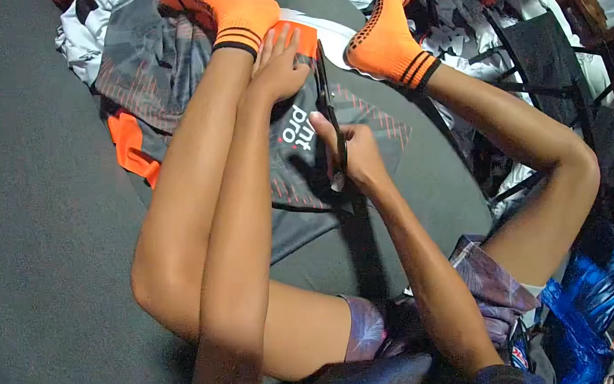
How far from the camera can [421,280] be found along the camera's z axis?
294mm

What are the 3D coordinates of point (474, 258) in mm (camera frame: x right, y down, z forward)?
(284, 106, 386)

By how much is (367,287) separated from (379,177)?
19.0 centimetres

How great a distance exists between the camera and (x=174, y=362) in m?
0.23

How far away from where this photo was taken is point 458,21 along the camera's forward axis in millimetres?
807

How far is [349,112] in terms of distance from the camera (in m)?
0.40

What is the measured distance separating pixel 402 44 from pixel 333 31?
0.386 ft

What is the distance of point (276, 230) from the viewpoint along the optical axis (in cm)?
39.8

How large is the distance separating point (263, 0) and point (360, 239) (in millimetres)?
422

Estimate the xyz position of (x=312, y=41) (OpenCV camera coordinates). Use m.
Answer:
(0.010, -0.247, 0.396)

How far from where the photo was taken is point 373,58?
14.84 inches

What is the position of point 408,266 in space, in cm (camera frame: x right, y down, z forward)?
(12.7, 9.1, 31.1)

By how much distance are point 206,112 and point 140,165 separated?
0.17m

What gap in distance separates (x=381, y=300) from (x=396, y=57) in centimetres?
38.9

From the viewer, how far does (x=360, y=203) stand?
397 millimetres

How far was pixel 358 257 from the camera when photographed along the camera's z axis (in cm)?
40.4

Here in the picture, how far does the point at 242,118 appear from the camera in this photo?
0.31 meters
